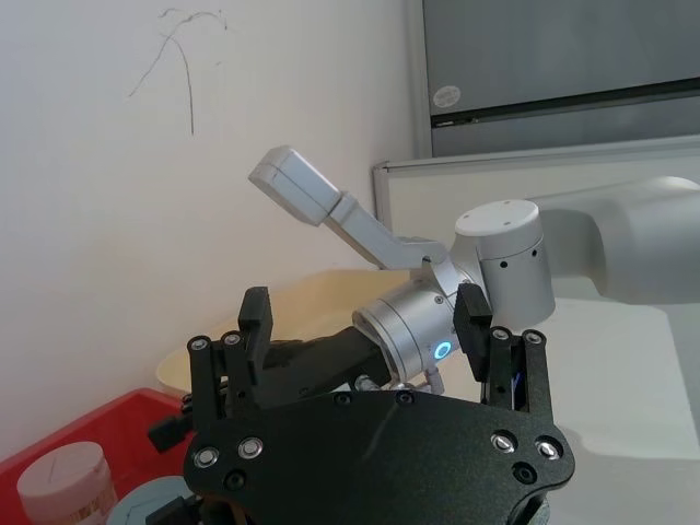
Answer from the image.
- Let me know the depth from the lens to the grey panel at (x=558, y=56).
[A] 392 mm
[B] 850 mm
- B
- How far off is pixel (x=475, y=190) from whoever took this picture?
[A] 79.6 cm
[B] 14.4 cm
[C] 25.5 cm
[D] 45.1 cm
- A
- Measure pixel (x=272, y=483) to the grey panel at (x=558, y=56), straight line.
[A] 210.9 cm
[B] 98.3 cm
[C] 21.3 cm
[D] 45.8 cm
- B
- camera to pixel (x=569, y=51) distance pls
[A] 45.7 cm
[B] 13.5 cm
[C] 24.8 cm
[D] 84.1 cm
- D
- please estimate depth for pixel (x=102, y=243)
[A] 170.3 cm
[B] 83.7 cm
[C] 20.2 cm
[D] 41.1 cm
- D
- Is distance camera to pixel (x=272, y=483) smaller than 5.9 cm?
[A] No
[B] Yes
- A
